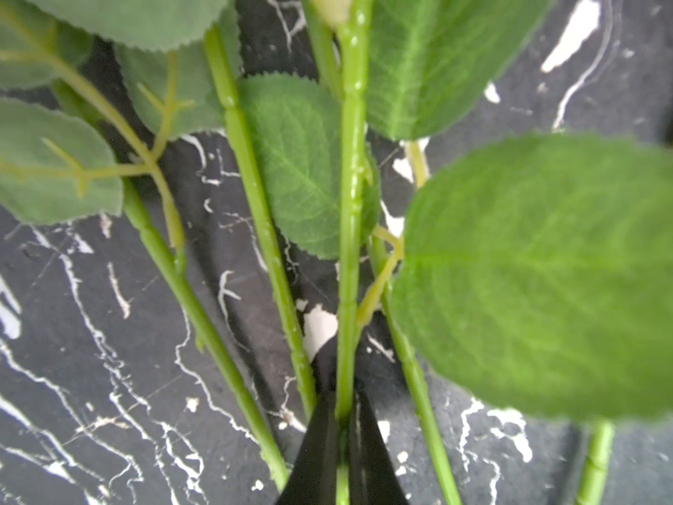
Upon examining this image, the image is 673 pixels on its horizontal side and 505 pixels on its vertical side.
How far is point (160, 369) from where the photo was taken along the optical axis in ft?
0.340

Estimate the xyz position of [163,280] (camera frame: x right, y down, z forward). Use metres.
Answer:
(-0.055, 0.008, 0.093)

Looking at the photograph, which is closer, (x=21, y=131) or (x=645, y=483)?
(x=21, y=131)

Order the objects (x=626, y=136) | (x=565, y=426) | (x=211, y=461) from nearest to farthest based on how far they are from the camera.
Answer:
(x=626, y=136) < (x=565, y=426) < (x=211, y=461)

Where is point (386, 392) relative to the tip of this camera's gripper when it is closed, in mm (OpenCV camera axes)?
(14, -4, 0)

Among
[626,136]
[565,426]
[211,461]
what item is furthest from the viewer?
[211,461]

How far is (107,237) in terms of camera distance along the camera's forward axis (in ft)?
0.297

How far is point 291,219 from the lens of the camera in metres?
0.078

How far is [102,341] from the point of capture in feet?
0.337

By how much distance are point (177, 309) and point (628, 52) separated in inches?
5.46

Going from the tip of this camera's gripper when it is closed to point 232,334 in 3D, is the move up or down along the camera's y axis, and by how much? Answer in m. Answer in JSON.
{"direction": "up", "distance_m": 0.023}

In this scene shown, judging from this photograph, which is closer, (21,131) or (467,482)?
(21,131)

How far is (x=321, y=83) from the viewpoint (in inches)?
2.71

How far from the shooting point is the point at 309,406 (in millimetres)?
98

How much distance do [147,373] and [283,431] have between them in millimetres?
53

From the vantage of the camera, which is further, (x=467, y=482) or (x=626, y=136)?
(x=467, y=482)

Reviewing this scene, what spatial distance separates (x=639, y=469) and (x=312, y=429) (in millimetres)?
115

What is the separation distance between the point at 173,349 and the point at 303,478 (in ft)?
0.208

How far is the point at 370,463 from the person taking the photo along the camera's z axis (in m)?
0.067

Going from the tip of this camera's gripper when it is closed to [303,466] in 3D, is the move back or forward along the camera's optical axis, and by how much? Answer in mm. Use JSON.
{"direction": "back", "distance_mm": 32}

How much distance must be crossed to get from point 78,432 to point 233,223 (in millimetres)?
110

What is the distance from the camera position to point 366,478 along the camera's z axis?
0.064 m

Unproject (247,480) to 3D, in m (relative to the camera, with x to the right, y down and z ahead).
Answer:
(-0.035, 0.085, 0.115)

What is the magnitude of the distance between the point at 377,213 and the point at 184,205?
0.057m

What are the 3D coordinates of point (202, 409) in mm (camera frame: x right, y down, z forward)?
(-49, 54, 107)

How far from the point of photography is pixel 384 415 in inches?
3.91

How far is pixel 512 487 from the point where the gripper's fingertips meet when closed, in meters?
0.069
